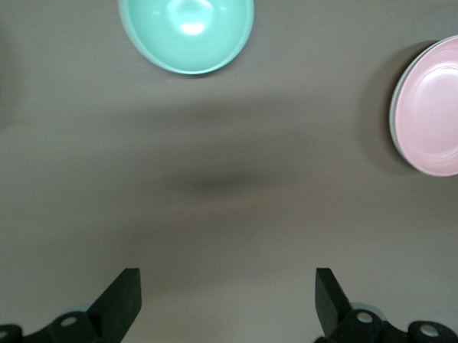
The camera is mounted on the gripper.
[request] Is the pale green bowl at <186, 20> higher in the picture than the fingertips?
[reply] Yes.
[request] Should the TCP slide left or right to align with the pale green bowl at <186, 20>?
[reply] For the pale green bowl at <186, 20>, it's left.
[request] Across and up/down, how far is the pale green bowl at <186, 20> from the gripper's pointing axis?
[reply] The gripper should go 6.3 cm to the left and 21.5 cm up.
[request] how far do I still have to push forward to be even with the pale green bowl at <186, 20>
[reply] 20.9 cm in the pointing direction.
